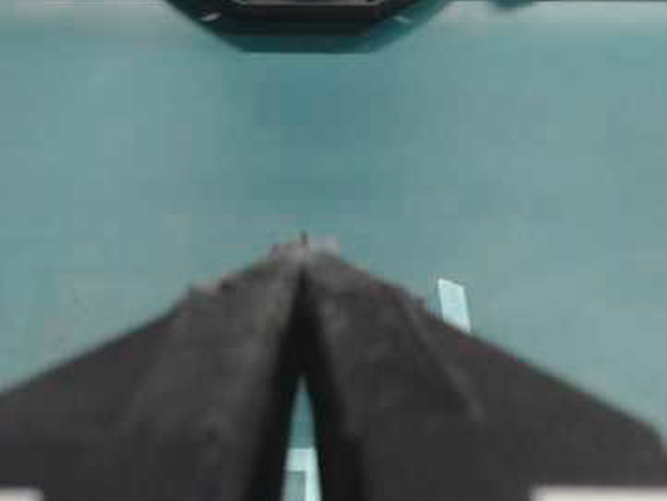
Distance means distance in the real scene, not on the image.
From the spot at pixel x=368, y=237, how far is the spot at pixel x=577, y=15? roughly 32.7 centimetres
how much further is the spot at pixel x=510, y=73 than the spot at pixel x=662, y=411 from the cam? The spot at pixel x=510, y=73 sits 26.2 centimetres further back.
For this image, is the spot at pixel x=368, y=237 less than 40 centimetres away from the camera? no
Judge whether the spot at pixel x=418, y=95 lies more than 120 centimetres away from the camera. no
